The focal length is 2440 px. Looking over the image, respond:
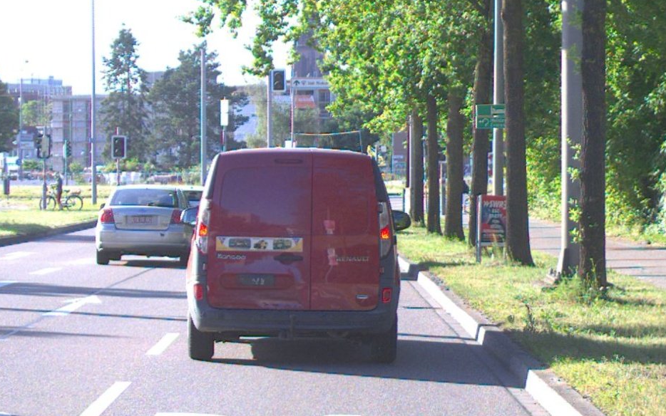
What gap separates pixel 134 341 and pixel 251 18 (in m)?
34.9

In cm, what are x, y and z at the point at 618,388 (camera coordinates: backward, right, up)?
(-1570, 184, -116)

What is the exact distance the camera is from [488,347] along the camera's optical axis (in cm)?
2160

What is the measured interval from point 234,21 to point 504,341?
125 ft

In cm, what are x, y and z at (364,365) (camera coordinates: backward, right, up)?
(-1951, 25, -125)

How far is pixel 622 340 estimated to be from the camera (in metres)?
19.9

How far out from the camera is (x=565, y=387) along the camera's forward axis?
53.6 ft

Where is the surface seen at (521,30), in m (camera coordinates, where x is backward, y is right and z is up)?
(-42.65, 3.29, 3.07)

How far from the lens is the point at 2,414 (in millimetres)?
14955

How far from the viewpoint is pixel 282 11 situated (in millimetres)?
60119

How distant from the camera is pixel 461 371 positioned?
62.1 ft

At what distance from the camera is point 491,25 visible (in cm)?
4782

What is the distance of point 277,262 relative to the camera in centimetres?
1936

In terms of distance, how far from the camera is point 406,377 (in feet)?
60.7
